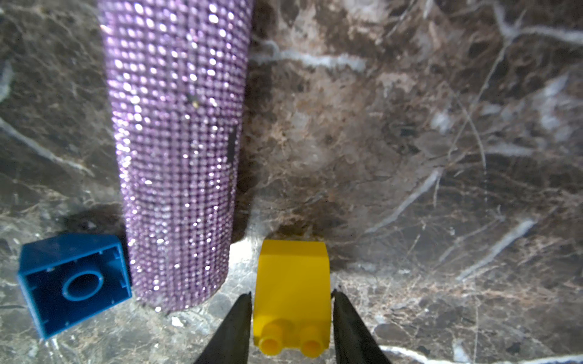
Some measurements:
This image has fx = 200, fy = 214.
the blue brick at (73,278) left/right of gripper: left
the glittery pink microphone target offset from the gripper tips (centimetres; use signs: + is right and down and forward): (-3, -9, -1)
